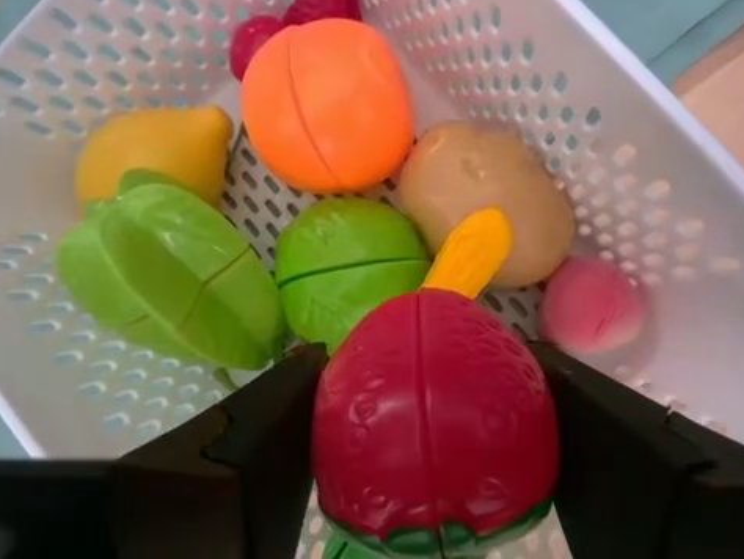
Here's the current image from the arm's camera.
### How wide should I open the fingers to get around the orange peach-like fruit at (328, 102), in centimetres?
Around 4.9 cm

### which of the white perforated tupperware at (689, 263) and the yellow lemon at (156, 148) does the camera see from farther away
The yellow lemon

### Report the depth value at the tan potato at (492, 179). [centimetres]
Around 14.3 cm

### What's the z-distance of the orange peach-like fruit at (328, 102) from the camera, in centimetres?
Around 13.8 cm

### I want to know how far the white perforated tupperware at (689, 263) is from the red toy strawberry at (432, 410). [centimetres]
Around 8.6 cm

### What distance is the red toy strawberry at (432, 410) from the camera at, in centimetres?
Around 7.4 cm

